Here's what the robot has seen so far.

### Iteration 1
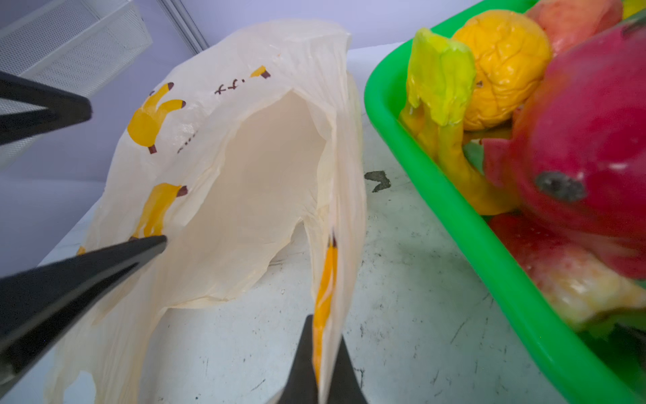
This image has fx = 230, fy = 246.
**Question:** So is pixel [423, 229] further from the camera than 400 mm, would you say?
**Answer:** no

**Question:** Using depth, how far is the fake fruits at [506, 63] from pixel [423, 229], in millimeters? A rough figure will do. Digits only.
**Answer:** 125

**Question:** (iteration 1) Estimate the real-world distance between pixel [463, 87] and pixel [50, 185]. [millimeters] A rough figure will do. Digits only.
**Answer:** 648


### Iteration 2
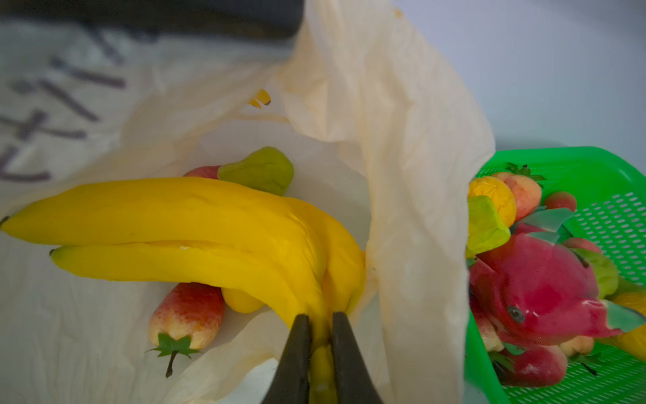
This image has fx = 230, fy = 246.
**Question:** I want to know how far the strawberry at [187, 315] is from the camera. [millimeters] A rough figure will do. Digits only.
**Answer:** 202


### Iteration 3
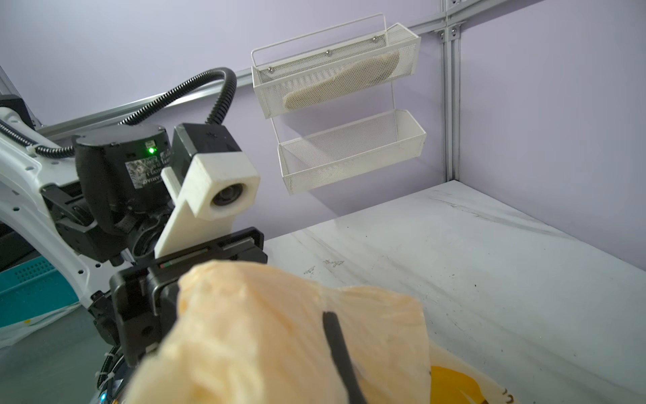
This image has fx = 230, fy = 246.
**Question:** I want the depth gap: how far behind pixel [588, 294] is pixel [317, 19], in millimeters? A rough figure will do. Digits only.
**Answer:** 211

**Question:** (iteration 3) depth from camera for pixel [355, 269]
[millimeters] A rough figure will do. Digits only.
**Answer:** 459


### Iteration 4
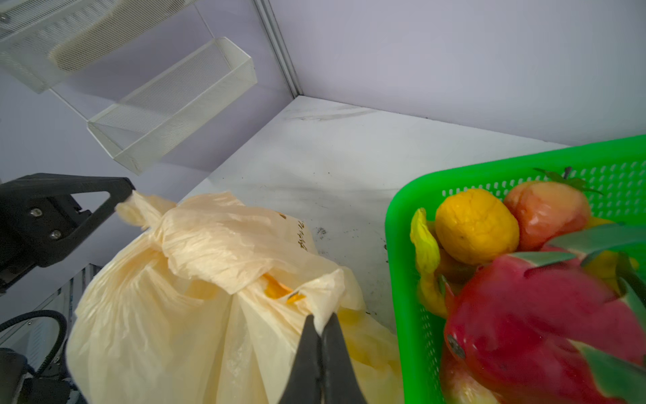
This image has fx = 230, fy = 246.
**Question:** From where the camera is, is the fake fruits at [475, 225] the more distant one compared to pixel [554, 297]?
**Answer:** yes

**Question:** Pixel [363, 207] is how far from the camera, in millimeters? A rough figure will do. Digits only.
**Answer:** 388

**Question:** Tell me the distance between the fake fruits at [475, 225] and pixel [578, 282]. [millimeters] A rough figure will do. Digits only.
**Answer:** 66

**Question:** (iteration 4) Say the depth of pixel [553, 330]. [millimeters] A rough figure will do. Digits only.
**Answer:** 129

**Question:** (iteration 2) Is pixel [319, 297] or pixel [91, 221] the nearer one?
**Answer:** pixel [319, 297]

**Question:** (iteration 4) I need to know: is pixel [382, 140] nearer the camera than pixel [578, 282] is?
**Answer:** no

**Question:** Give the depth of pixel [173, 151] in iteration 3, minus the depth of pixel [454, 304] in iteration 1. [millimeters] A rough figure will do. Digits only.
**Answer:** -47

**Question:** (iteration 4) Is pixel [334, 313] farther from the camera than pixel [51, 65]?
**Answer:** no

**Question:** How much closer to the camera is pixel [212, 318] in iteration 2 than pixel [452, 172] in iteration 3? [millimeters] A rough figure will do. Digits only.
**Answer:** 477

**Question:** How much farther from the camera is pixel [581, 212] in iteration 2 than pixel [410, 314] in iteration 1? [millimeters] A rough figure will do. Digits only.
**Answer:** 201

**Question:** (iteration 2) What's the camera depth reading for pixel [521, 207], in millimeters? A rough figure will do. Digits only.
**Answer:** 259

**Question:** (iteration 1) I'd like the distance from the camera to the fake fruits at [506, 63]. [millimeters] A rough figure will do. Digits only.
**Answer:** 130

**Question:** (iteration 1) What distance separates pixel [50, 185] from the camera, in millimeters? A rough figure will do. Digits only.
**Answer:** 419

